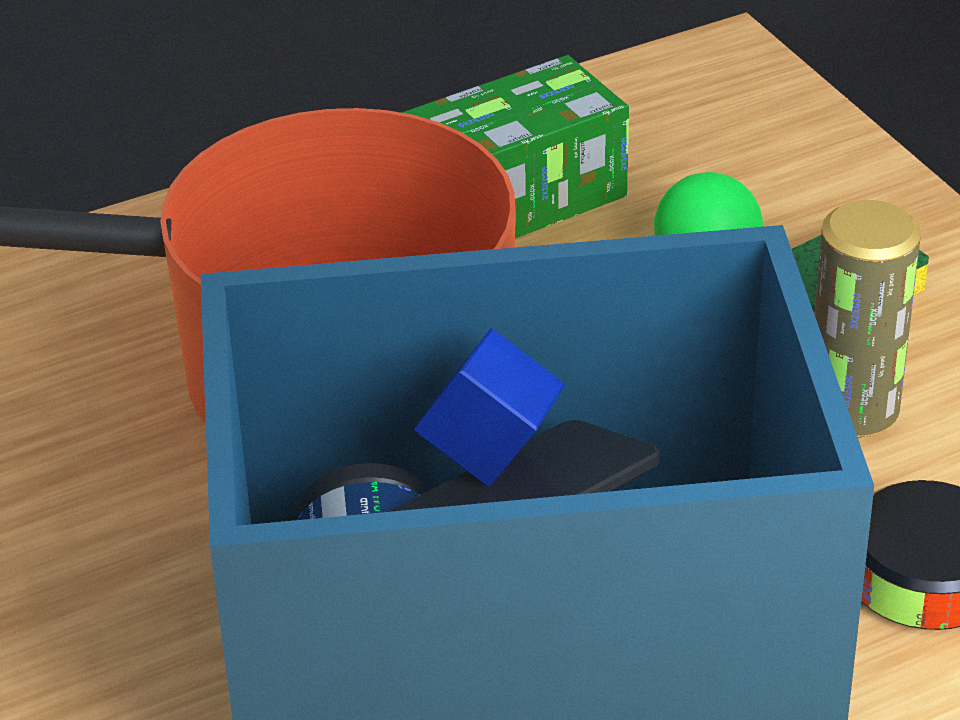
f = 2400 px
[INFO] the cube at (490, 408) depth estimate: 1.2 m
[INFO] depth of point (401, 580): 1.1 m
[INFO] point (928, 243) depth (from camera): 1.5 m
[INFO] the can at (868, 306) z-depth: 1.3 m
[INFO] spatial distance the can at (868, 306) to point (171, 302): 0.4 m
